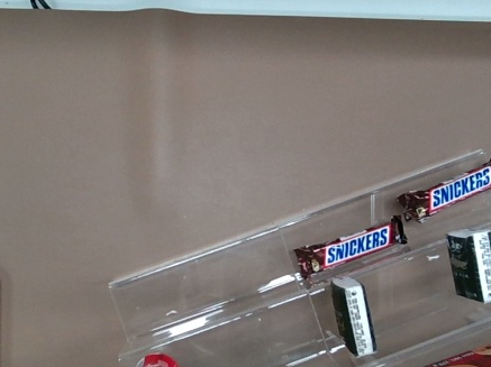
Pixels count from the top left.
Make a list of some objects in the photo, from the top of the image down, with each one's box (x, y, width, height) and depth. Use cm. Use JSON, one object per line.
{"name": "chocolate candy bar", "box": [294, 217, 113, 62], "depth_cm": 49.6}
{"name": "chocolate candy bar", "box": [331, 277, 45, 80], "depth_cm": 43.7}

